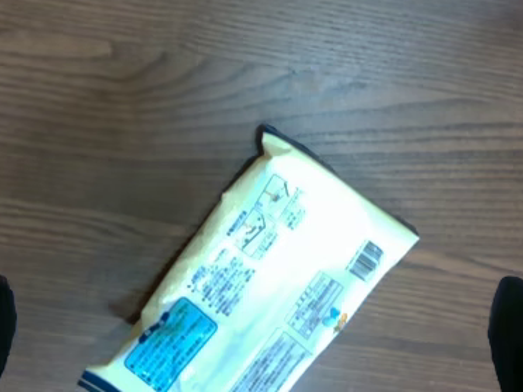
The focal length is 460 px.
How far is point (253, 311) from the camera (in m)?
0.31
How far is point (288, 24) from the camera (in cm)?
33.5
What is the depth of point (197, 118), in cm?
33.7
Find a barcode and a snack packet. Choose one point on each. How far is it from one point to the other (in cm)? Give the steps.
Barcode: at (370, 256), depth ≈ 30.9 cm
Snack packet: at (294, 249), depth ≈ 31.9 cm
Offset across the image ≈ 5.0 cm
Depth offset = 31.9 − 30.9 = 1.0 cm
Straight-line distance = √(offset across the image² + depth offset²) = √(5.0² + 1.0²) = 5.1 cm
